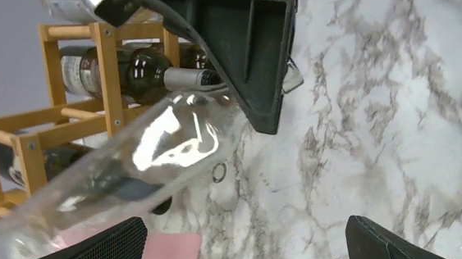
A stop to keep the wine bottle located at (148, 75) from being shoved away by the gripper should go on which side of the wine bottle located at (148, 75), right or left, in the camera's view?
Left.
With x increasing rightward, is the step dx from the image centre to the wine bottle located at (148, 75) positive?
No.
